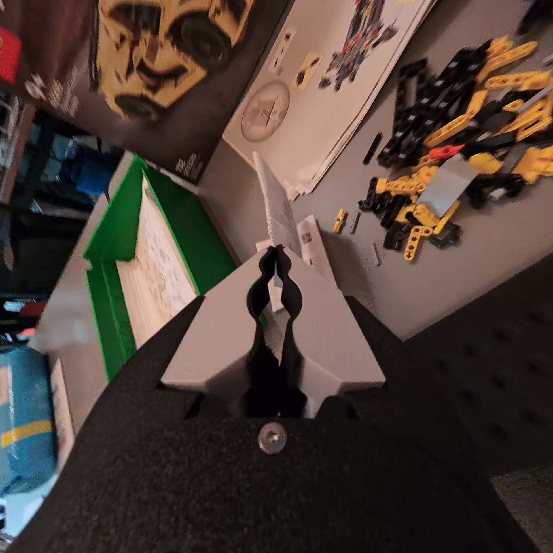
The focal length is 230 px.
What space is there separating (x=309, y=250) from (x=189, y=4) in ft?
1.024

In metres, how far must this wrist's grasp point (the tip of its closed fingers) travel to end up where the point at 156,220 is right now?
0.216

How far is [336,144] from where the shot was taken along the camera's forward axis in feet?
0.861

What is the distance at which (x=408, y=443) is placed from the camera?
4.9 cm

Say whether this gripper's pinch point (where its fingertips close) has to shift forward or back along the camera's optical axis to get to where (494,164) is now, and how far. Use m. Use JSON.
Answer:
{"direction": "forward", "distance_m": 0.019}

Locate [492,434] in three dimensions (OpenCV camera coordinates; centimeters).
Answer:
(14.8, 10.8, 15.9)

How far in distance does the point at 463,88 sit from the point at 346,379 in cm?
25.6

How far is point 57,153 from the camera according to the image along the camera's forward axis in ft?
7.137

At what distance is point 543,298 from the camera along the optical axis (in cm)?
15.2

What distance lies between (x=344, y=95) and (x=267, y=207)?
8.00 inches

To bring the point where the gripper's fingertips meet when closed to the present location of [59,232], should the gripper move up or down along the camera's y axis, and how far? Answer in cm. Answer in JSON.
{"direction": "up", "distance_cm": 14.9}

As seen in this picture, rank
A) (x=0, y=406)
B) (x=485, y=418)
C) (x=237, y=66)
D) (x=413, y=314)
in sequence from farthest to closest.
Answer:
(x=0, y=406) > (x=237, y=66) > (x=413, y=314) > (x=485, y=418)

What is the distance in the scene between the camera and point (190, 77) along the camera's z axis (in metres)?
0.305

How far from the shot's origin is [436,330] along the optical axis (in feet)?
0.611

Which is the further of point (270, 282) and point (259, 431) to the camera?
point (270, 282)

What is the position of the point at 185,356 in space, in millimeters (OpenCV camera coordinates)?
(-28, 25, 72)

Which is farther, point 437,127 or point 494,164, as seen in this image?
point 437,127

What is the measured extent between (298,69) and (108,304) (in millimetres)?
438

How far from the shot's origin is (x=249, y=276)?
0.108m

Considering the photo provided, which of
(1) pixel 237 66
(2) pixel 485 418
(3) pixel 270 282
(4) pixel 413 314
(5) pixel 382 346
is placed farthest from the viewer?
(1) pixel 237 66

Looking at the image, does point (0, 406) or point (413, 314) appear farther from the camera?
point (0, 406)

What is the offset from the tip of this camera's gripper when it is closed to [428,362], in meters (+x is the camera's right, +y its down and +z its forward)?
(0.120, 0.082, 0.030)

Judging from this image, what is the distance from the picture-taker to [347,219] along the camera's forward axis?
0.825 ft

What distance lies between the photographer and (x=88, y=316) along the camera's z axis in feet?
2.002

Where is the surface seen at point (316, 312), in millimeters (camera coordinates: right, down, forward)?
(15, 14, 89)

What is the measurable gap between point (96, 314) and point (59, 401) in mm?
565

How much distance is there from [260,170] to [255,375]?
0.143 metres
